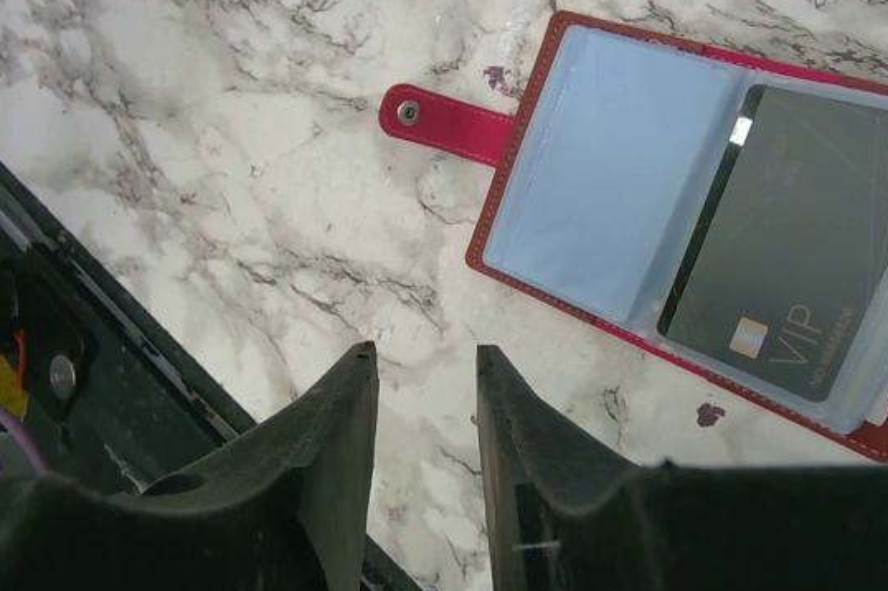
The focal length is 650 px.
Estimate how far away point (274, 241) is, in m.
0.329
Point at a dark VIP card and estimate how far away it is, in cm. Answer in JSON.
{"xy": [809, 245], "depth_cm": 19.1}
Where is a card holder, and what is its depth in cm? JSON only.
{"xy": [595, 189], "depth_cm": 22.9}
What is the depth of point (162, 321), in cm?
38.0
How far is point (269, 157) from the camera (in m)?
0.330
